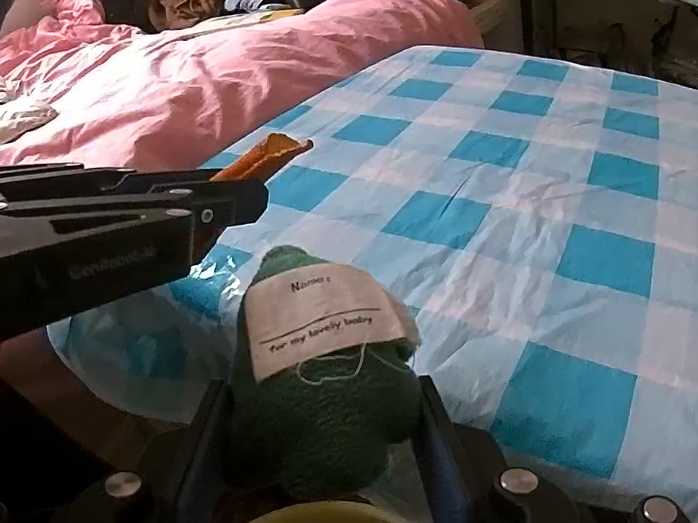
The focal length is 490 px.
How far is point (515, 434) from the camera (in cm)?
17.7
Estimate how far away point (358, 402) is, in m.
0.094
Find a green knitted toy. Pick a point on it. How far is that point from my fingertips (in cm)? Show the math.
Where the fingertips would meet: pixel (324, 407), depth ≈ 12.9 cm
Green knitted toy: pixel (318, 439), depth ≈ 9.1 cm
Forward = object depth - fingertip depth = 9.1 - 12.9 = -3.8 cm
Right of the fingertips ≈ -0.2 cm
Down from the fingertips ≈ -0.4 cm
Distance = sqrt(forward^2 + right^2 + down^2) = sqrt((-3.8)^2 + (-0.2)^2 + (-0.4)^2) = 3.8 cm
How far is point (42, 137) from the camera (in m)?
0.491
